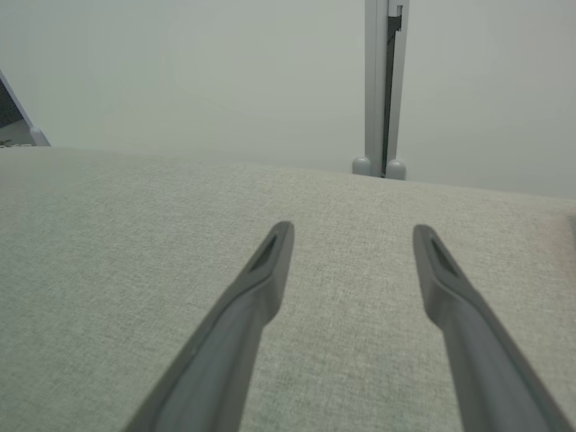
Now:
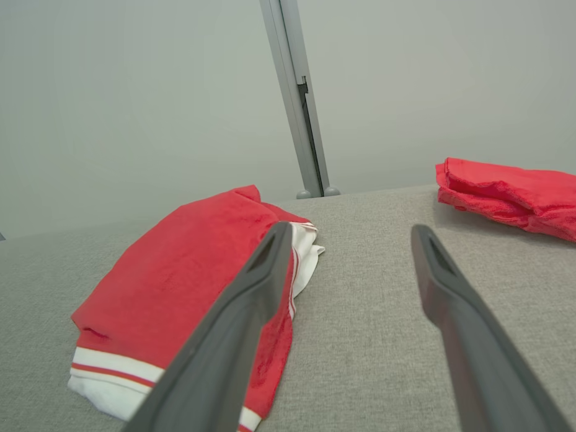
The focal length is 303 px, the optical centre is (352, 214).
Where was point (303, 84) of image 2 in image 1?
[396, 17]
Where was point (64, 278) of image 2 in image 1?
[40, 224]
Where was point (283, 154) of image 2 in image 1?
[349, 107]
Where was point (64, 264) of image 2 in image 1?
[53, 201]
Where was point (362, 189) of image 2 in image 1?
[435, 169]
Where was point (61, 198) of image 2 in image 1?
[102, 108]
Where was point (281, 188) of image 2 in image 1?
[338, 147]
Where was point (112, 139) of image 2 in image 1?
[158, 51]
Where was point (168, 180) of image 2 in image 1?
[213, 111]
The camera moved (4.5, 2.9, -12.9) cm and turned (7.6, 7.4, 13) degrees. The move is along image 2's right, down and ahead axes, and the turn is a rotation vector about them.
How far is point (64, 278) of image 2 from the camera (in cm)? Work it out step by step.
In image 1: (40, 224)
Lens distortion: too large to triangulate
Estimated depth ≈ 33.9 cm
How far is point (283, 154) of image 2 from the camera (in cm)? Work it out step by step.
In image 1: (349, 107)
Lens distortion: small
Without the rotation = (349, 107) rotated by (-7.6, -7.4, -13) degrees = (292, 157)
Disparity in x = 292 − 283 = 9 px, too small to triangulate
Estimated depth ≈ 69.3 cm
